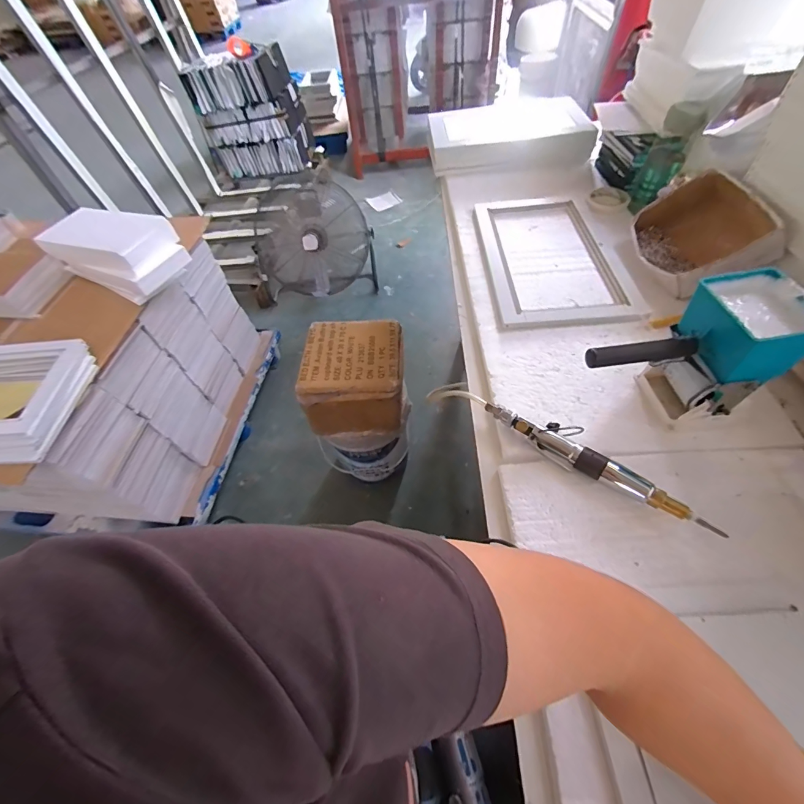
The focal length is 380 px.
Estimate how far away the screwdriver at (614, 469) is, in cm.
50.4
